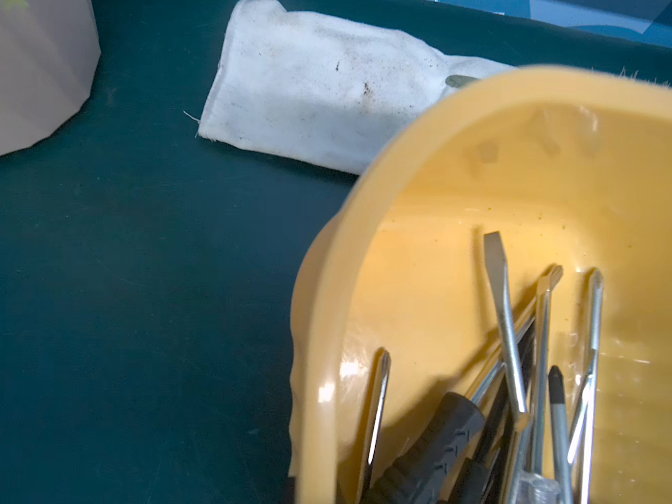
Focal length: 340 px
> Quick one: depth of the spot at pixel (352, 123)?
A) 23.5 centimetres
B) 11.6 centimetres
A)
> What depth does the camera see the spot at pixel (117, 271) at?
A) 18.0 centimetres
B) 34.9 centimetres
A)
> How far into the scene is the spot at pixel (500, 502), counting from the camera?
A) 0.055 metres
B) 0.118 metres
B)
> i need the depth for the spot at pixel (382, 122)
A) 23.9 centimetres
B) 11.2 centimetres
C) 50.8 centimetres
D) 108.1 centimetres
A)
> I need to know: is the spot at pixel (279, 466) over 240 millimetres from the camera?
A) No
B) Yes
A)
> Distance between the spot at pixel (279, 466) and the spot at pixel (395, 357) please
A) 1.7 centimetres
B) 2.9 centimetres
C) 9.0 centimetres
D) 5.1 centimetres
C)
